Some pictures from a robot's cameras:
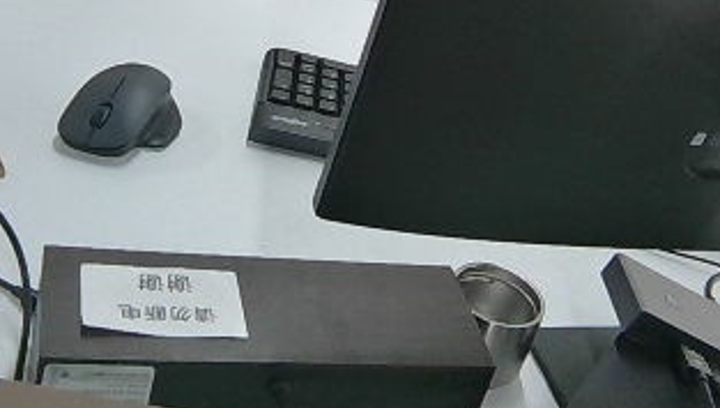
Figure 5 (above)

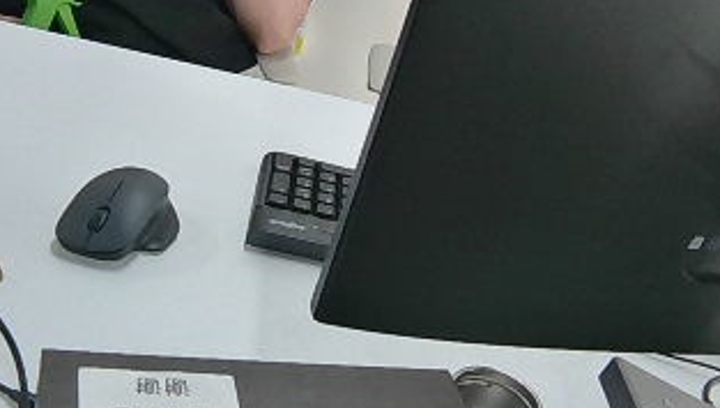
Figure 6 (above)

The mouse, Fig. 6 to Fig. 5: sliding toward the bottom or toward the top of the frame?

Toward the top.

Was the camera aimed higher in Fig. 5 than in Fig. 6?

No.

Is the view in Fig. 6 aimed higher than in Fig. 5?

Yes.

